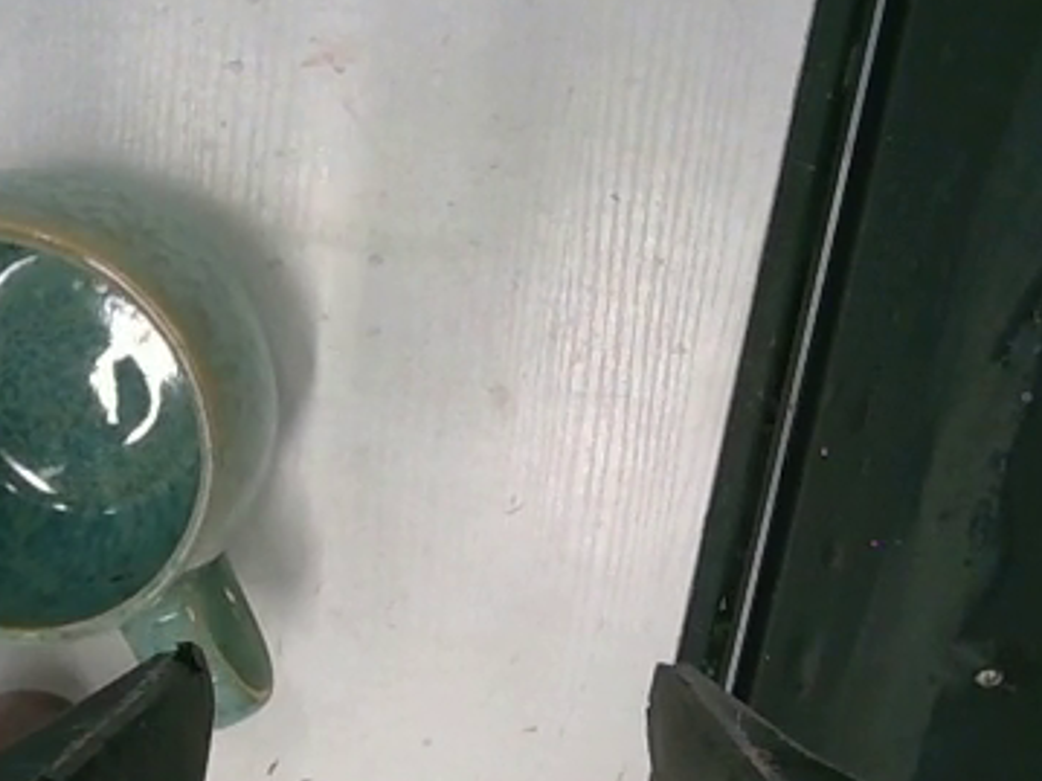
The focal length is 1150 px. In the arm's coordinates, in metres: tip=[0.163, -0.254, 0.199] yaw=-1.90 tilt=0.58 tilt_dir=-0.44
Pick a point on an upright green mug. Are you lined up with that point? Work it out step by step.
Upright green mug: pixel (4, 442)
Spot straight below the gripper: (406, 414)
Offset right in the picture ≈ -0.110 m
Offset up in the picture ≈ -0.005 m
Picture right, in the arm's axes = (cos(yaw), sin(yaw)) = (cos(-1.90), sin(-1.90)) = (-0.323, -0.946)
Picture up, in the arm's axes = (-sin(yaw), cos(yaw)) = (0.946, -0.323)
Move = offset right × picture right + offset up × picture up = -0.110 × (-0.323, -0.946) + (-0.005) × (0.946, -0.323) = (0.031, 0.106) m
New position = tip + move = (0.163, -0.254) + (0.031, 0.106) = (0.194, -0.148) m
Length of the move = √(0.031² + 0.106²) = 0.110 m
Lined up (within 0.02 m)? 0.110 ≥ 0.02, so no
